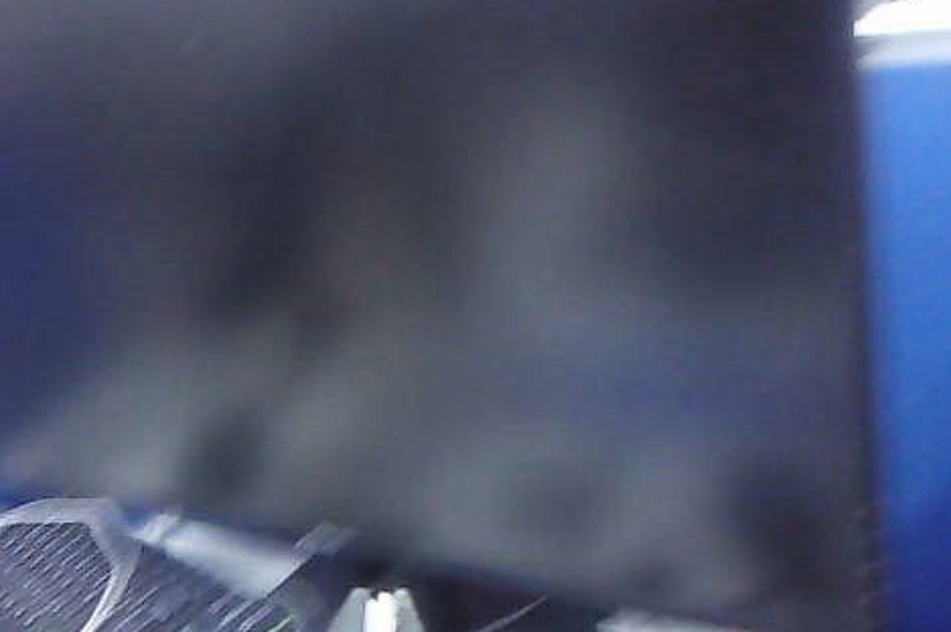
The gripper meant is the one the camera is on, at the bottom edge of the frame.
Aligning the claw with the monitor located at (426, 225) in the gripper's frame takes 1.2 centimetres to the left and 11.1 centimetres down.
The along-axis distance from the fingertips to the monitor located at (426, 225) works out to 26.6 centimetres.
